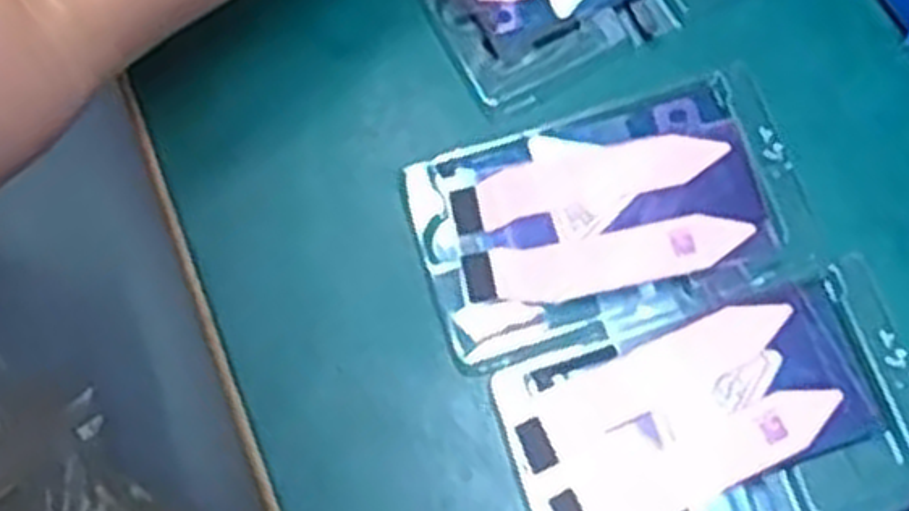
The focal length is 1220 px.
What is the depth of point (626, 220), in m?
0.41
